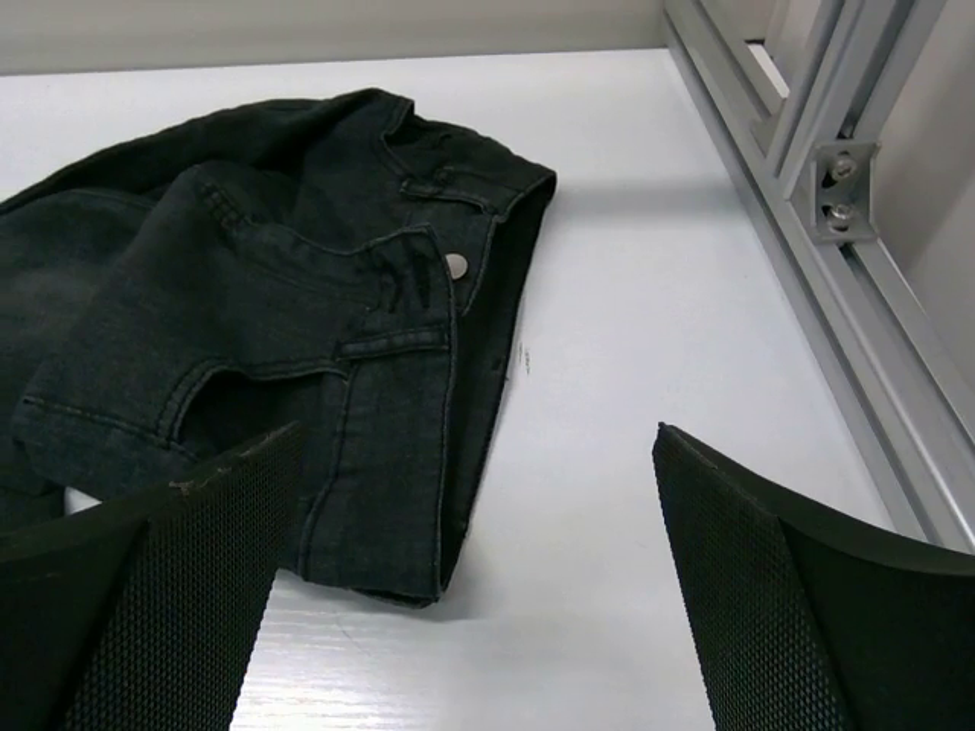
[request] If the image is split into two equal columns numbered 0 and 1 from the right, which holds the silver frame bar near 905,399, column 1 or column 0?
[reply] Column 0.
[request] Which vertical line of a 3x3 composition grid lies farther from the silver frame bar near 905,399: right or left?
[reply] Left.
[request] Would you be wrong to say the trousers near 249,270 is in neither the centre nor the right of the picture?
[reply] No.
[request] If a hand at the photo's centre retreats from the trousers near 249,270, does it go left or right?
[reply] Right.
